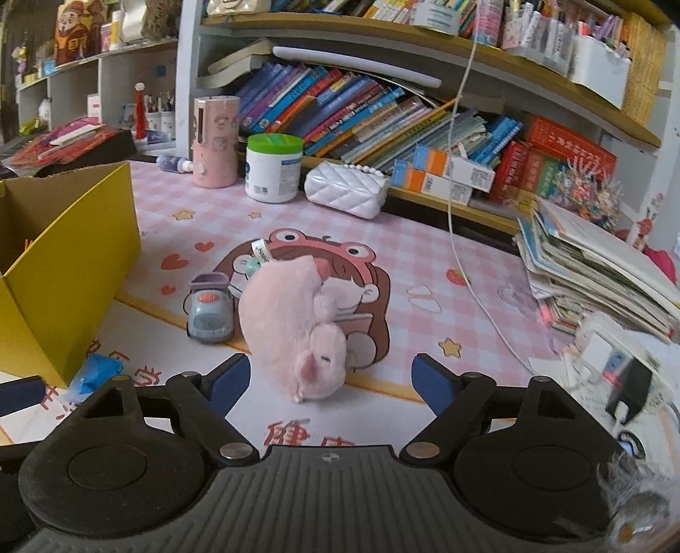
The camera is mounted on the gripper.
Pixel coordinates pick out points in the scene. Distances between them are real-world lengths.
- Tell me how far it is between pixel 131,84 and pixel 535,454.
- 117.0 cm
- Depth estimate for pixel 131,84, please.
- 72.6 cm
- I want to know how far pixel 535,454 is from the camera.
- 4.8 cm
- Which would the camera see as farther away: pixel 80,183 or pixel 224,391?
- pixel 80,183
- What depth does the camera see pixel 319,212 at?
- 50.7 cm
- So how far is pixel 224,391 from pixel 544,323?
- 41.6 cm
